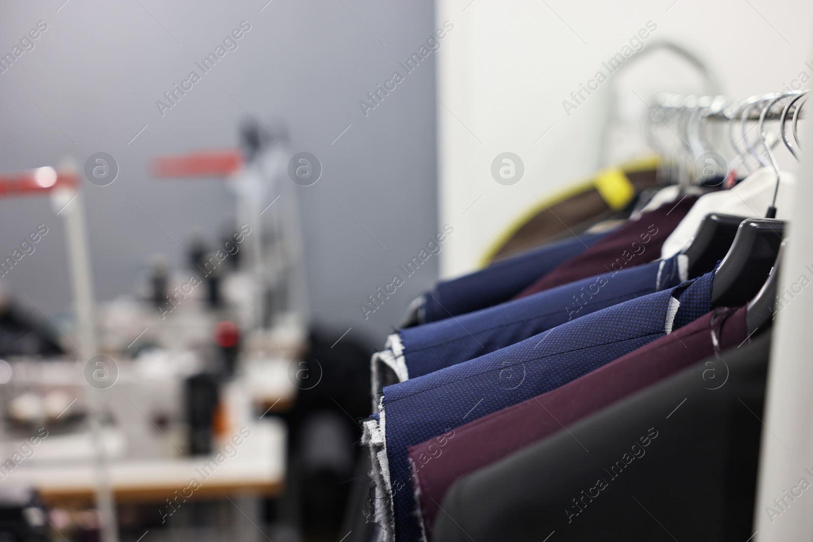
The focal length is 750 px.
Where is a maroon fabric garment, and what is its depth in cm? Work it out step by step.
Location: (620, 248)
Edges: (514, 298), (697, 197)
Span in the image = sqrt((697 - 514)^2 + (298 - 197)^2) = 209 px
True span: about 13.0 cm
Distance = focal length * true span / span in the image = 750 * 13.0 / 209 = 46.7 cm
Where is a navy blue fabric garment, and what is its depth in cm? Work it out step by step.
Location: (528, 316)
Edges: (404, 357), (677, 267)
Span in the image = sqrt((677 - 404)^2 + (357 - 267)^2) = 287 px
True span: about 14.9 cm
Distance = focal length * true span / span in the image = 750 * 14.9 / 287 = 38.9 cm
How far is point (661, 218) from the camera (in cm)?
47.2
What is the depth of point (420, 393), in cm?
32.6
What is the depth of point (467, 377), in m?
0.33
